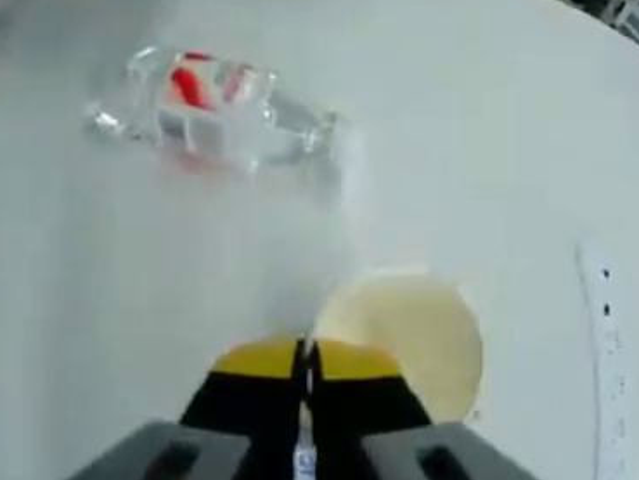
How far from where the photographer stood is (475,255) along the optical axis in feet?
0.755

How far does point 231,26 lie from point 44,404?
1.027ft

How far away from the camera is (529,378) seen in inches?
8.15

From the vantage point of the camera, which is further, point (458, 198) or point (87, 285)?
point (458, 198)

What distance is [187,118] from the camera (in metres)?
0.172

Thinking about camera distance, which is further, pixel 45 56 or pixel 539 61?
pixel 539 61

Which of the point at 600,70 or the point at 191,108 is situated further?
the point at 600,70

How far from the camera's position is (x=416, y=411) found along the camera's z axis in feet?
0.240

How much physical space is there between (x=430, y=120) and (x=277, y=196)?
0.451 ft

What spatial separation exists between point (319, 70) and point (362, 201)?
0.115m

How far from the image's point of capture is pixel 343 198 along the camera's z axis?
22.6 cm

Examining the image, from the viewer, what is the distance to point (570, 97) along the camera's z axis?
1.066 feet

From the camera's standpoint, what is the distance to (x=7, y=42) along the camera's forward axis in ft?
0.705

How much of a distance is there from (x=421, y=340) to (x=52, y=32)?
37.5cm

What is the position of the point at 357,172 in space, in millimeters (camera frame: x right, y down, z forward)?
(25, -44, 235)

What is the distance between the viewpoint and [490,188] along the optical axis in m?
0.253

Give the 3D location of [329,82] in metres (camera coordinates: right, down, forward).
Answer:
(0.009, -0.119, 0.258)

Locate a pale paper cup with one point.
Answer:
[400,338]
